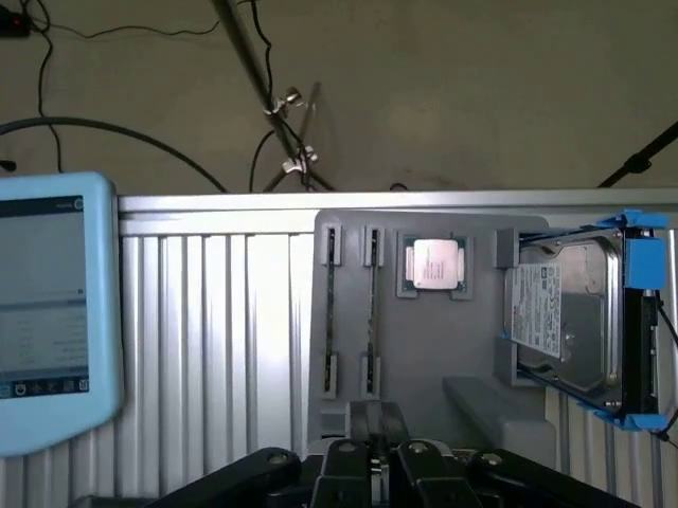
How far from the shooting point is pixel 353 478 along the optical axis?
90mm

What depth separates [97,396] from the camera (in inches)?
13.22

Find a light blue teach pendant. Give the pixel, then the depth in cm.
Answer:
[53, 307], 34.4 cm

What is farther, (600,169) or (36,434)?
(600,169)

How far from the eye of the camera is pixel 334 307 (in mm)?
364

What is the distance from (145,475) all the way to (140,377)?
0.087 m

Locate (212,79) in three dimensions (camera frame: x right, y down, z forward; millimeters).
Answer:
(-379, -541, 1250)

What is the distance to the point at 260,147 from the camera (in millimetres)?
1225

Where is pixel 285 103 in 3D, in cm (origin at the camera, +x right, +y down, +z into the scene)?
(-7.2, -21.3, 56.7)

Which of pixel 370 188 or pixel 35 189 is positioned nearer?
pixel 35 189

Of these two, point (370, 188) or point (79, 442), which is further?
point (370, 188)

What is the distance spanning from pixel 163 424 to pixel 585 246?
364mm

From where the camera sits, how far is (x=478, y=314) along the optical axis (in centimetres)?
36.4

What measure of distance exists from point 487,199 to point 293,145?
1.665 ft

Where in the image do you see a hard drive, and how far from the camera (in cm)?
(572,319), 25.3 cm

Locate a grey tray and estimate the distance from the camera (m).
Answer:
[424,350], 0.363 m

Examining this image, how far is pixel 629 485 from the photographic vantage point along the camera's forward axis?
365 mm

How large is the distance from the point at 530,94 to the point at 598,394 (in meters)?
1.246

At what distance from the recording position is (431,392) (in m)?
0.362

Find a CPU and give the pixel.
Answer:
(434,266)

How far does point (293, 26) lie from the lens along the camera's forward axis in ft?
4.151
